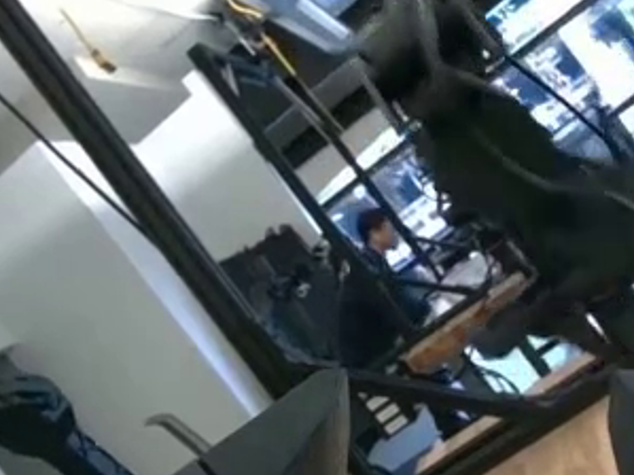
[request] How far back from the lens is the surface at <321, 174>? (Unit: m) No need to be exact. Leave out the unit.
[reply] 3.9
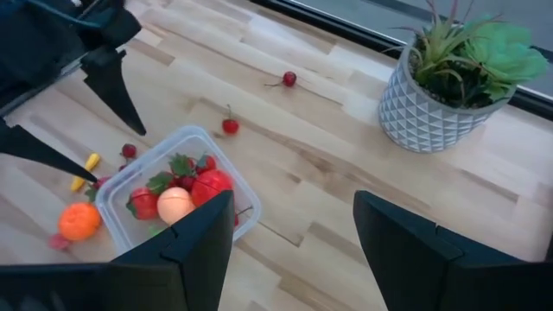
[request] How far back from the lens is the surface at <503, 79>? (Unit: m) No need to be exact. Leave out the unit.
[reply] 0.3
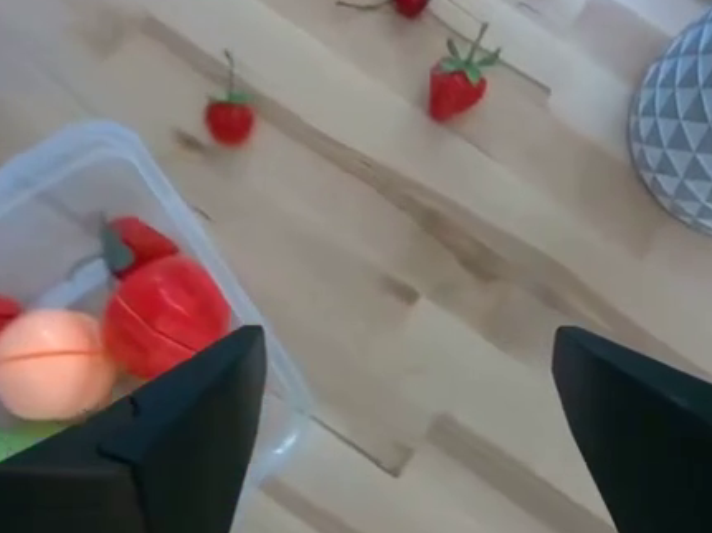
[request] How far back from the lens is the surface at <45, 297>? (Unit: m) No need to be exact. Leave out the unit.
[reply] 0.3
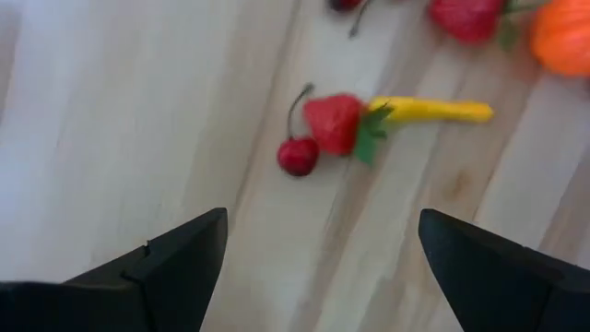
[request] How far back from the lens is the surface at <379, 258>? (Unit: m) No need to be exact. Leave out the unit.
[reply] 0.2
